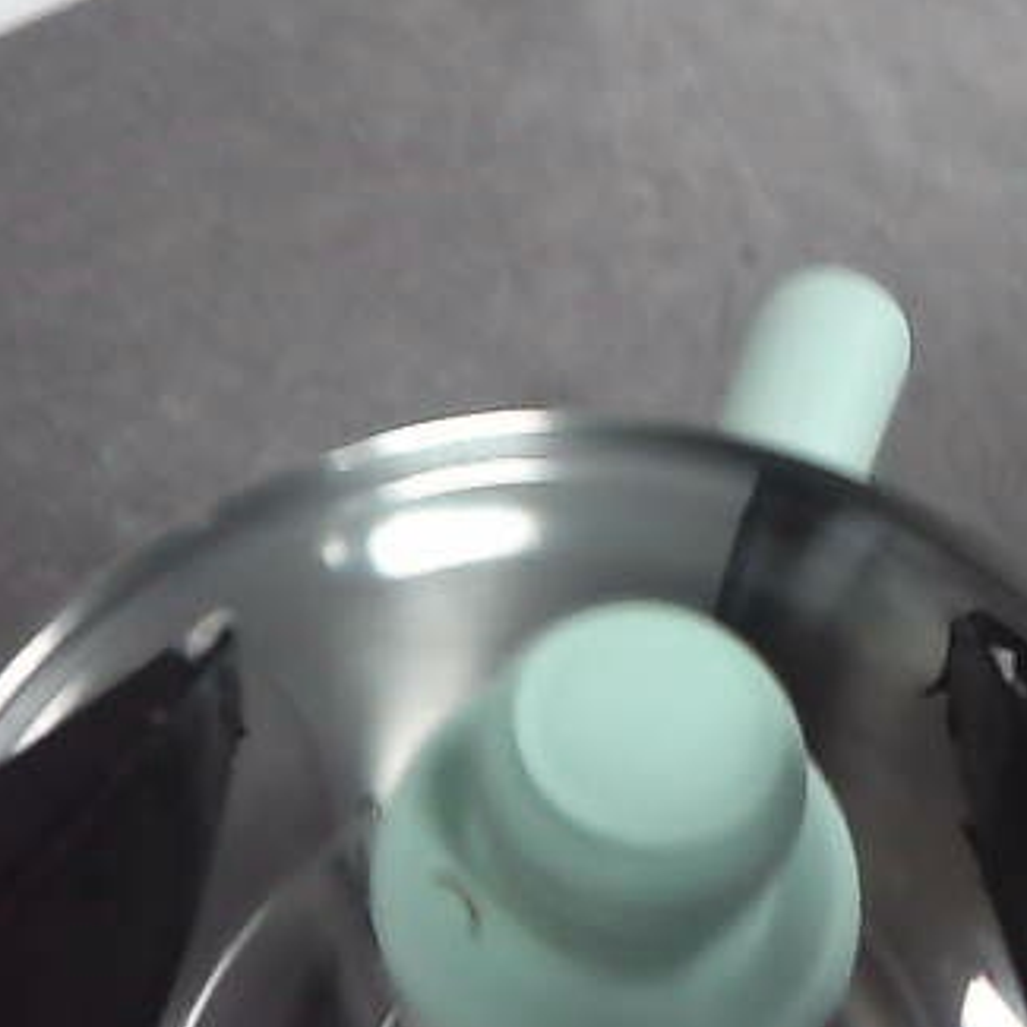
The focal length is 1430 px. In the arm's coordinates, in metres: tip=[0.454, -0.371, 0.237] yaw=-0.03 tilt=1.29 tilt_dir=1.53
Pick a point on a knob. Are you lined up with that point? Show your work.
Knob: pixel (620, 829)
Where the gripper would land if it went straight down: (603, 775)
Gap right in the picture ≈ 0.002 m
Gap up in the picture ≈ -0.005 m
Picture right, in the arm's axes = (cos(yaw), sin(yaw)) = (cos(-0.03), sin(-0.03)) = (1.000, -0.030)
Picture up, in the arm's axes = (-sin(yaw), cos(yaw)) = (0.030, 1.000)
Move = gap right · picture right + gap up · picture up = 0.002 · (1.000, -0.030) + (-0.005) · (0.030, 1.000) = (0.002, -0.005) m
Target = tip + move = (0.454, -0.371) + (0.002, -0.005) = (0.456, -0.376) m
Length of the move = √(0.002² + (-0.005)²) = 0.005 m
Lined up (within 0.02 m)? 0.005 < 0.02, so yes
